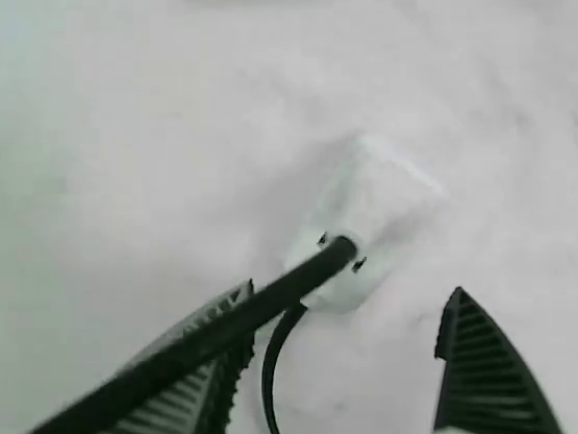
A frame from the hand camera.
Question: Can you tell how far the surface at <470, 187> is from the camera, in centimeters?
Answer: That's 14.6 centimeters.

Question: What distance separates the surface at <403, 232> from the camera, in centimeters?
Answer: 15.0 centimeters or so.

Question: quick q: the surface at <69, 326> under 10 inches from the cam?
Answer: Yes

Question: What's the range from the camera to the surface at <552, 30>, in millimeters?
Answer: It's about 128 millimeters away.

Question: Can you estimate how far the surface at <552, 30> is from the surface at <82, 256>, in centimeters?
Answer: About 16.3 centimeters apart.

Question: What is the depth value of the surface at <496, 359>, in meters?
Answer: Close to 0.098 meters.

